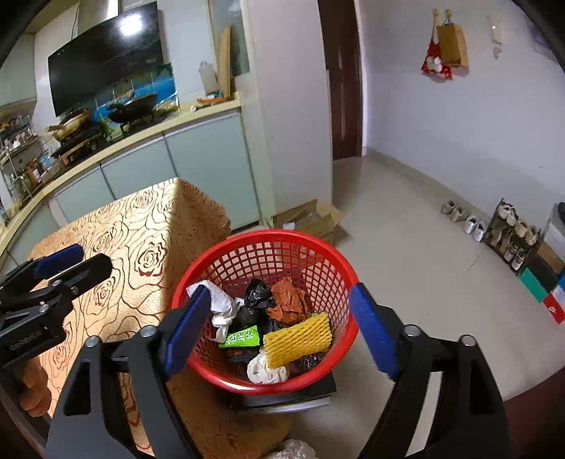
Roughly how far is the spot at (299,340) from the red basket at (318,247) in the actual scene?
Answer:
They're about 11.4 centimeters apart.
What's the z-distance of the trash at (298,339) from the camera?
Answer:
I'd say 20.3 centimeters.
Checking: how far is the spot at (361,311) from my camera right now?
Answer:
Looks like 9.5 centimeters.
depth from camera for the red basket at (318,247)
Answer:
It's about 26.6 centimeters away.
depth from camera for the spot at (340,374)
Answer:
66.5 centimeters.
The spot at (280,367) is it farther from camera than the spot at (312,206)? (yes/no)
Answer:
no
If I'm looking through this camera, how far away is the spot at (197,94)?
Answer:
Roughly 120.2 centimeters from the viewpoint.
